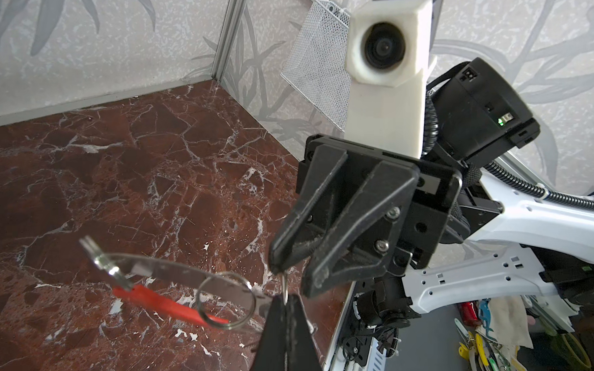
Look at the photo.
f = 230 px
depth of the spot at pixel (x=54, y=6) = 36.4 cm.
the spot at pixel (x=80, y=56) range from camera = 44.2 cm.
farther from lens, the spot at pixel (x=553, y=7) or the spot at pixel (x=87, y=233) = The spot at pixel (x=553, y=7).
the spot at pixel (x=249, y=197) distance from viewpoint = 57.0 cm.
